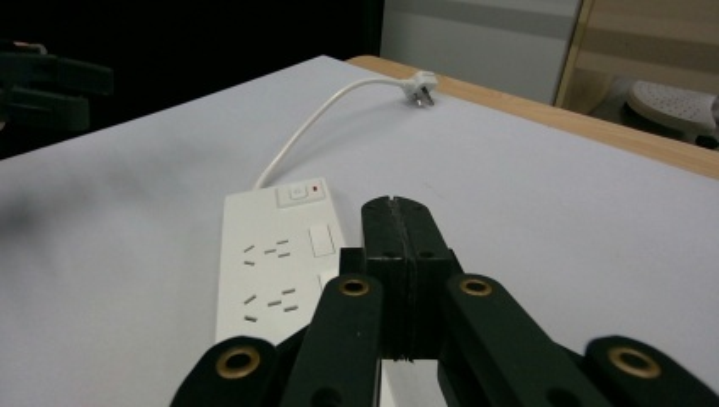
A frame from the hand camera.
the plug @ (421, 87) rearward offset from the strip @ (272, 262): 20.2 centimeters.
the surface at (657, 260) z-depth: 25.1 centimeters.
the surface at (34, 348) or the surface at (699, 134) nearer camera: The surface at (34, 348).
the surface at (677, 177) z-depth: 31.9 centimeters.
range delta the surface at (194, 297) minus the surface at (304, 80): -29.7 centimeters.
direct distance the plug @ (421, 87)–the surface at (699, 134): 148.9 centimeters.
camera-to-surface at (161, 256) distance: 28.2 centimeters.
